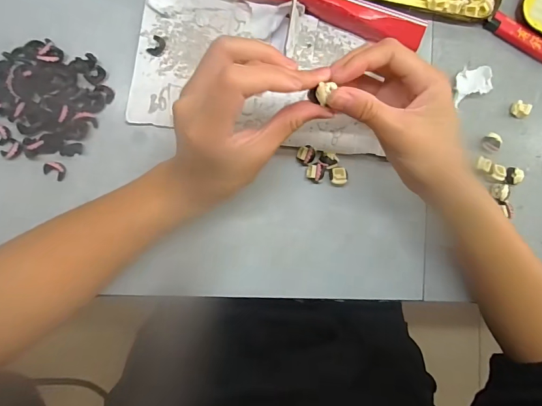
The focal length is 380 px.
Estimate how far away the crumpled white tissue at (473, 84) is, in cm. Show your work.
Edges: (454, 91), (492, 73)
Real size ≈ 4.0 cm
Apparent size = √((492 − 454)² + (91 − 73)²) = 42 px
Depth = focal length × real size ÷ apparent size = 380 × 4.0 ÷ 42 = 36.2 cm
